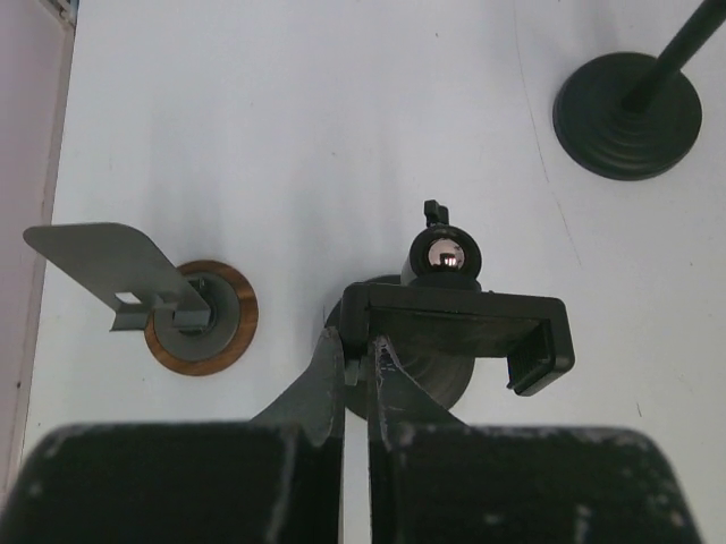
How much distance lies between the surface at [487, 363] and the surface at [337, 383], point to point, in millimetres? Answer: Just about 263 millimetres.
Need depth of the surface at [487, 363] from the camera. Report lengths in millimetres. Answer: Somewhere near 336 millimetres.
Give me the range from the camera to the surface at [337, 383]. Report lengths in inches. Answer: I'd say 3.8 inches.
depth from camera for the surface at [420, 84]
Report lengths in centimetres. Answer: 39.2 centimetres or so.
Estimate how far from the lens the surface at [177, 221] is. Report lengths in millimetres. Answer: 380 millimetres, roughly.
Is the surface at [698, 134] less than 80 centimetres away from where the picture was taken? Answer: yep
